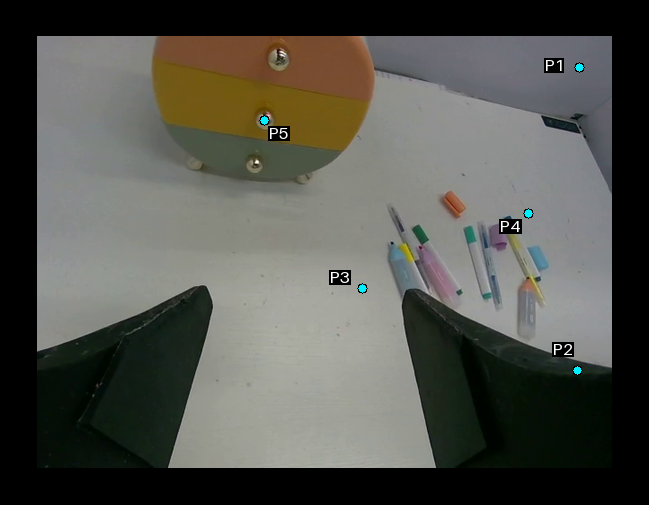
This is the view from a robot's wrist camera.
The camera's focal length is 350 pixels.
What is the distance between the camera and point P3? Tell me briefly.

19.1 inches or so.

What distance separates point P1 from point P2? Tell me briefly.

Looks like 37.6 inches.

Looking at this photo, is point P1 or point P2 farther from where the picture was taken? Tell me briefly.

Point P1 is more distant.

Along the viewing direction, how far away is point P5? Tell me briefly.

It's roughly 14.9 inches from the lens.

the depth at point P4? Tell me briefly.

It's about 25.6 inches away.

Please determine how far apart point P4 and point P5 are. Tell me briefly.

Straight line: 20.9 inches.

